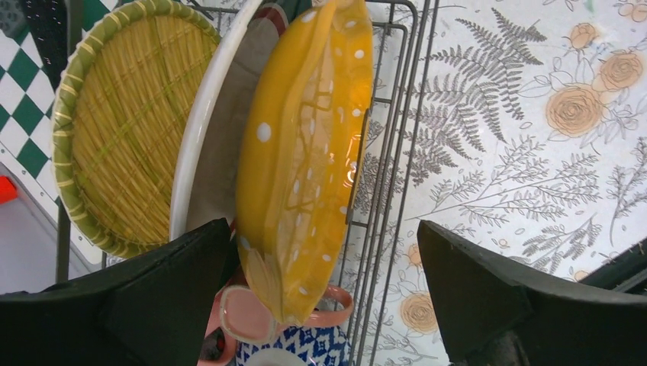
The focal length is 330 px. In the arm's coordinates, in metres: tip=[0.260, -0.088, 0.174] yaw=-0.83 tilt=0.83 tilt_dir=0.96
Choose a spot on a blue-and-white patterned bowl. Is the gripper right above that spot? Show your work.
Blue-and-white patterned bowl: pixel (301, 347)
Going straight down, the gripper lands at: (362, 194)
Error right in the picture ≈ -0.043 m
Error up in the picture ≈ -0.125 m
Picture right, in the arm's axes = (cos(yaw), sin(yaw)) = (cos(-0.83), sin(-0.83)) = (0.675, -0.738)
Picture up, in the arm's axes = (-sin(yaw), cos(yaw)) = (0.738, 0.675)
Move = error right × picture right + error up × picture up = -0.043 × (0.675, -0.738) + (-0.125) × (0.738, 0.675) = (-0.121, -0.053) m
Target = tip + move = (0.260, -0.088) + (-0.121, -0.053) = (0.139, -0.141) m
Length of the move = √((-0.121)² + (-0.053)²) = 0.132 m
Lined up (within 0.02 m)? 0.132 ≥ 0.02, so no
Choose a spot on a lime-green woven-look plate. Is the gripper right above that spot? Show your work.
Lime-green woven-look plate: pixel (126, 123)
Going straight down, the gripper lands at: (362, 194)
Error right in the picture ≈ -0.136 m
Error up in the picture ≈ 0.054 m
Picture right, in the arm's axes = (cos(yaw), sin(yaw)) = (cos(-0.83), sin(-0.83)) = (0.675, -0.738)
Picture up, in the arm's axes = (-sin(yaw), cos(yaw)) = (0.738, 0.675)
Move = error right × picture right + error up × picture up = -0.136 × (0.675, -0.738) + 0.054 × (0.738, 0.675) = (-0.052, 0.137) m
Target = tip + move = (0.260, -0.088) + (-0.052, 0.137) = (0.208, 0.049) m
Length of the move = √((-0.052)² + 0.137²) = 0.147 m
Lined up (within 0.02 m)? 0.147 ≥ 0.02, so no
